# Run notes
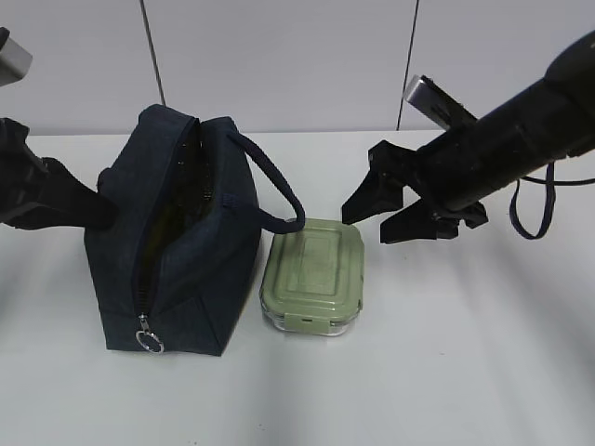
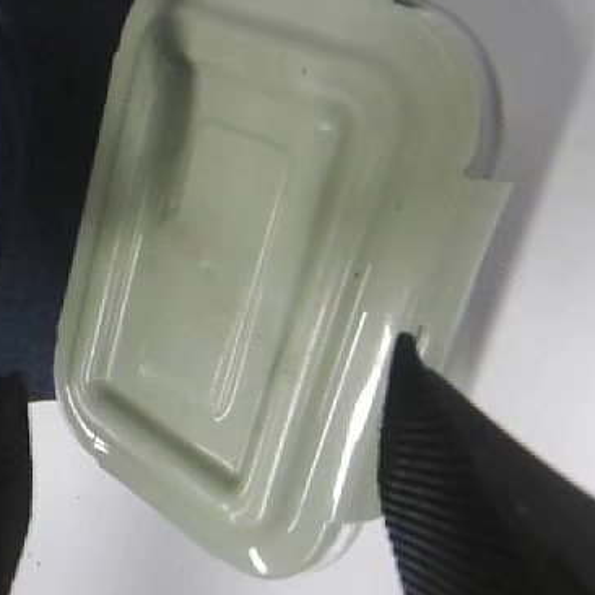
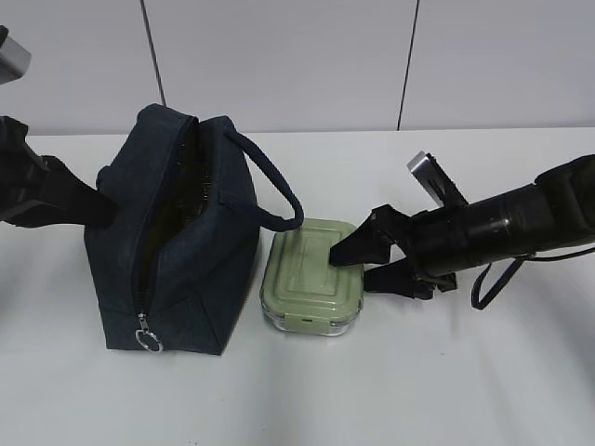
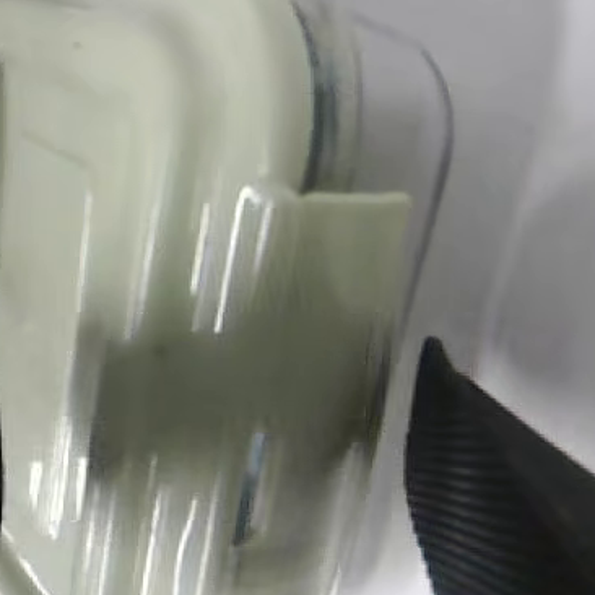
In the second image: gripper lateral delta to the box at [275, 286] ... right 0.7 inches
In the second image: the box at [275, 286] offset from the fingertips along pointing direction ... 2.7 inches
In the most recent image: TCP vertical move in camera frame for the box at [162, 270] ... up
